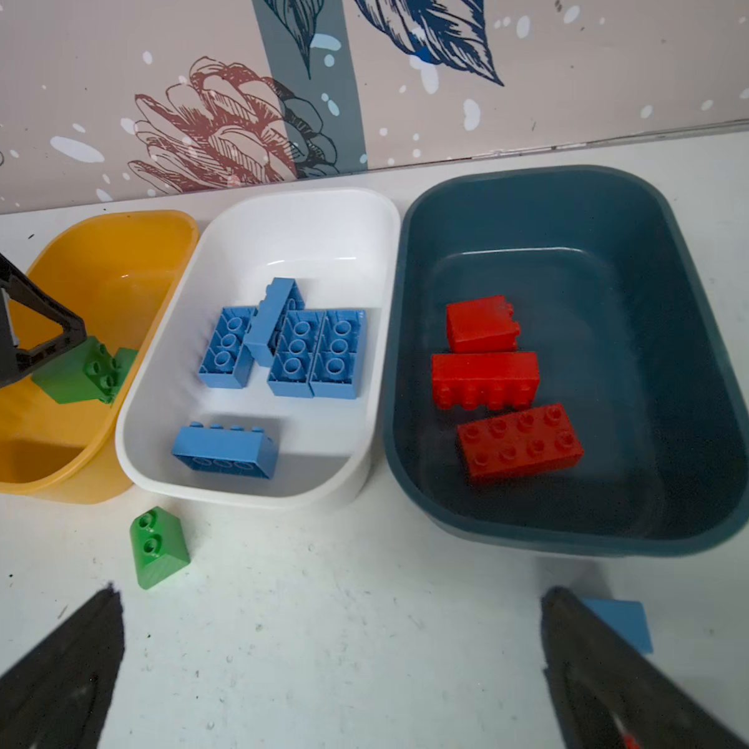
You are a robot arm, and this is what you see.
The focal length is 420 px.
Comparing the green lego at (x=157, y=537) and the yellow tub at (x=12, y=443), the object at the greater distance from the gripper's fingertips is the yellow tub.
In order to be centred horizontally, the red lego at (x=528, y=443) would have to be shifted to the left.
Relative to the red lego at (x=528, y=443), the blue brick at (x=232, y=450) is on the left in the image.
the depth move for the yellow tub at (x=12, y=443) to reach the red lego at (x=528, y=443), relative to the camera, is closer
